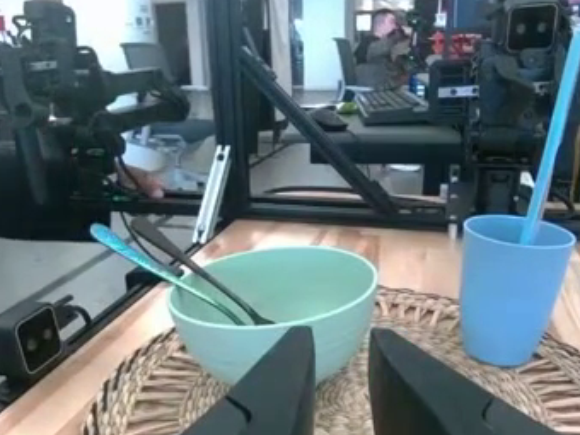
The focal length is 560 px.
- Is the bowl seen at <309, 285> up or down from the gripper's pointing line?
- In the gripper's frame, the vertical direction toward the bowl seen at <309, 285> is down.
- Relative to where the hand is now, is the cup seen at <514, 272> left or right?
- Right, judging by the image.
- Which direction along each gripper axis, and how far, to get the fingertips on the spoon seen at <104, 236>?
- It's 15.2 cm left, 7.6 cm down and 29.4 cm forward in the gripper's frame.
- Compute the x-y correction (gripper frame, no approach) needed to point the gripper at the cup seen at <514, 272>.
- To line the gripper up with the cup seen at <514, 272> in its own frame, it should move 14.4 cm right and 9.3 cm down.
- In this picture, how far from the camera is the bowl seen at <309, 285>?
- Maybe 45.5 cm.
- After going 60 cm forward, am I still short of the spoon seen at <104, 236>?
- no
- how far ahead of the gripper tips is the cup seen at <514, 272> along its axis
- Close to 26.5 cm.
